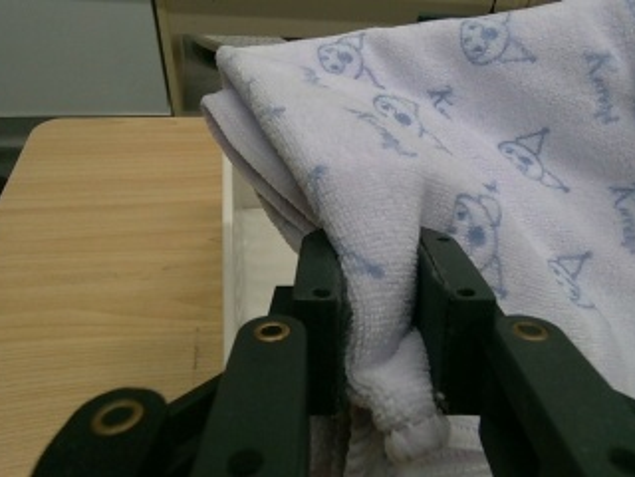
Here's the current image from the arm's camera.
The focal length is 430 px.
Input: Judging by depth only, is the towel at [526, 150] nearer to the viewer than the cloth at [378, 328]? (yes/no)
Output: No
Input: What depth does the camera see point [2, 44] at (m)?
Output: 1.110
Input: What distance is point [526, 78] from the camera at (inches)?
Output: 6.3
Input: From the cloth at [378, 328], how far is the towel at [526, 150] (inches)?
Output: 4.4
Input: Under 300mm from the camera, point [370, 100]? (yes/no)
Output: Yes
